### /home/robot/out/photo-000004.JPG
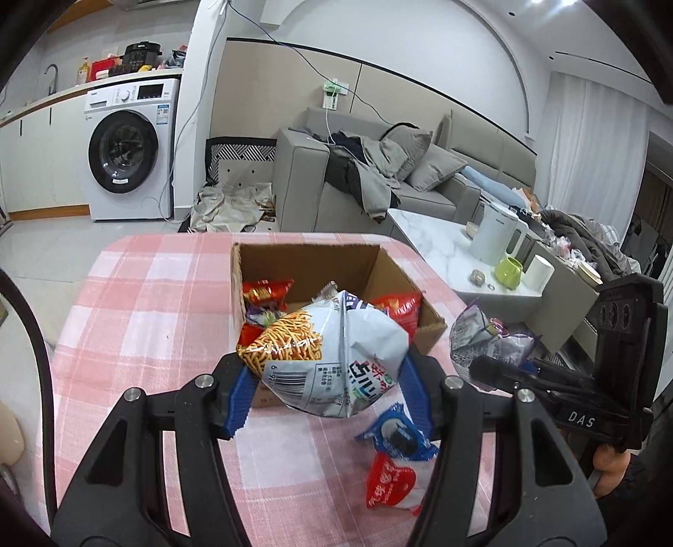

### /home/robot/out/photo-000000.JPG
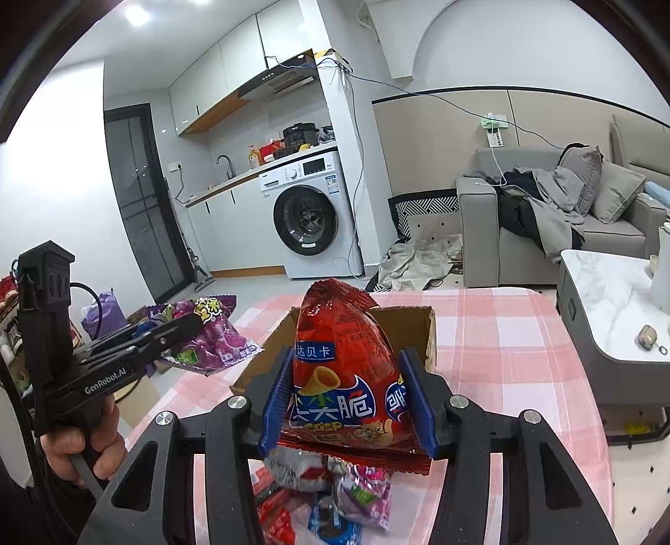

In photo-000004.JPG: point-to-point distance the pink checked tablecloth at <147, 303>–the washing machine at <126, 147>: 1.904 meters.
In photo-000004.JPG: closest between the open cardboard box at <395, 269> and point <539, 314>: The open cardboard box at <395, 269>.
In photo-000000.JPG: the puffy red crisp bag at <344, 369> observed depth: 0.089 meters.
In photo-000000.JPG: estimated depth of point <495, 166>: 1.809 meters.
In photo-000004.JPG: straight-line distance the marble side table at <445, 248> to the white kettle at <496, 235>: 0.293 meters.
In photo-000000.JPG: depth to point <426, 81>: 1.918 meters.
